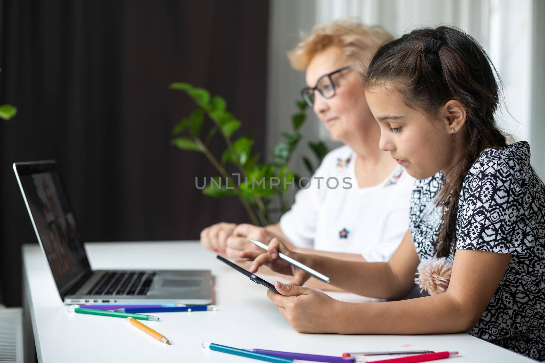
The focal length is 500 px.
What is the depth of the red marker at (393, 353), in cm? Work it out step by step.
Edge pixels: (341, 355), (433, 352)
Physical size parallel to the image plane ≈ 12.6 cm
Size in the image = √((433 − 341)² + (355 − 352)²) = 92 px
Depth = focal length × physical size ÷ size in the image = 500 × 12.6 ÷ 92 = 68.5 cm
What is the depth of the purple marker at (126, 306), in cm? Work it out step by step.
Edge pixels: (78, 304), (175, 306)
Physical size parallel to the image plane ≈ 17.6 cm
Size in the image = √((175 − 78)² + (306 − 304)²) = 97 px
Depth = focal length × physical size ÷ size in the image = 500 × 17.6 ÷ 97 = 90.7 cm
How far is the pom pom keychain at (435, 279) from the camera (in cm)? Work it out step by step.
Edge pixels: (433, 258), (433, 295)
Physical size parallel to the image plane ≈ 6.5 cm
Size in the image = 295 − 258 = 37 px
Depth = focal length × physical size ÷ size in the image = 500 × 6.5 ÷ 37 = 87.8 cm
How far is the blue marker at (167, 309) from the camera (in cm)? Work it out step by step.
Edge pixels: (119, 311), (215, 308)
Physical size parallel to the image plane ≈ 17.3 cm
Size in the image = √((215 − 119)² + (311 − 308)²) = 96 px
Depth = focal length × physical size ÷ size in the image = 500 × 17.3 ÷ 96 = 90.1 cm
